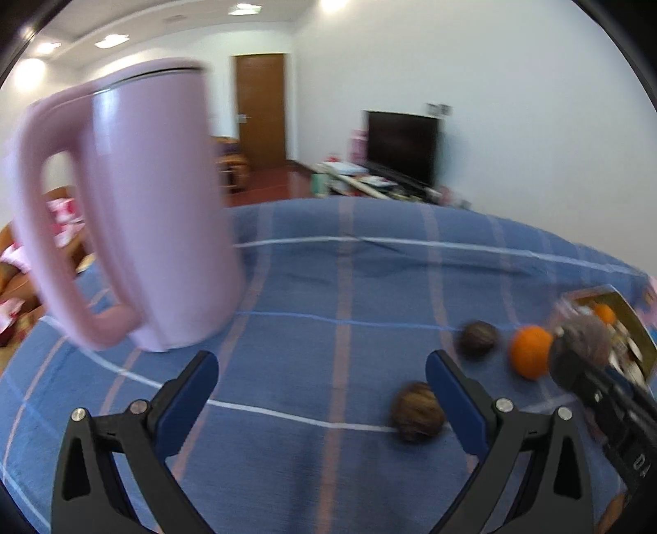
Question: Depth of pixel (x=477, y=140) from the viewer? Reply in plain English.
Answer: The depth of pixel (x=477, y=140) is 104.6 centimeters.

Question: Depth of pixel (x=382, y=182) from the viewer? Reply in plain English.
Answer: The depth of pixel (x=382, y=182) is 161.2 centimeters.

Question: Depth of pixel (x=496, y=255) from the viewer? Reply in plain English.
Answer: The depth of pixel (x=496, y=255) is 23.0 centimeters.

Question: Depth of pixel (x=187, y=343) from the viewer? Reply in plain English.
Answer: The depth of pixel (x=187, y=343) is 18.4 centimeters.

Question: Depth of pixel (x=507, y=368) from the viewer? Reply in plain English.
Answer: The depth of pixel (x=507, y=368) is 16.1 centimeters.

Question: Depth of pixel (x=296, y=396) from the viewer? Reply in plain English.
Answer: The depth of pixel (x=296, y=396) is 15.3 centimeters.

